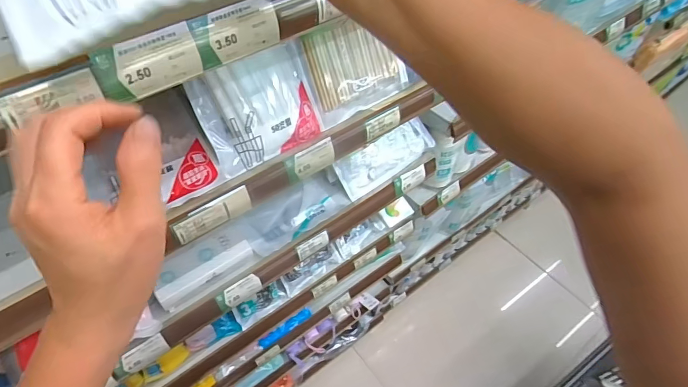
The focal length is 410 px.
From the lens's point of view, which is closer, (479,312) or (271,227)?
(271,227)

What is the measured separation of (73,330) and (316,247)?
469 millimetres

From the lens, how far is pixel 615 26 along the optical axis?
896 mm

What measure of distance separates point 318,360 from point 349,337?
117 millimetres

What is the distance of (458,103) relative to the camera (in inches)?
10.75

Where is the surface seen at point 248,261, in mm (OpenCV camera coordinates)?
(-141, 100, 584)

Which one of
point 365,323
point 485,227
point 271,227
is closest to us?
point 271,227

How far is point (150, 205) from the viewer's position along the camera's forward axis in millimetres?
201

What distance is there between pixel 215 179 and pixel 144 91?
0.169 m

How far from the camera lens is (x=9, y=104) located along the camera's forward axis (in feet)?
0.777

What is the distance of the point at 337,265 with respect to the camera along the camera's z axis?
2.758 ft

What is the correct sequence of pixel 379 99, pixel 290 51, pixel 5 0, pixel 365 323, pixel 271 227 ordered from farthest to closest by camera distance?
pixel 365 323, pixel 271 227, pixel 379 99, pixel 290 51, pixel 5 0

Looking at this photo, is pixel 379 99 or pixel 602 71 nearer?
pixel 602 71

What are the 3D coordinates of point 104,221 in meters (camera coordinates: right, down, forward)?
(-0.117, 0.014, 0.190)

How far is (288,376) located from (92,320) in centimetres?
105.8

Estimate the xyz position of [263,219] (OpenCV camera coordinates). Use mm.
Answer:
(-136, 43, 671)

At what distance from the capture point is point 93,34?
18.5 centimetres

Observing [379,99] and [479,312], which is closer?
[379,99]

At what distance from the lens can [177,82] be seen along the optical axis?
0.299 meters

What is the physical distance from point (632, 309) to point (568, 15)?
69.1 centimetres

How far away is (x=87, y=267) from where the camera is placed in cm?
18.5

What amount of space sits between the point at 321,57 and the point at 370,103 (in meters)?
0.087

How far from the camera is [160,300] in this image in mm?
518
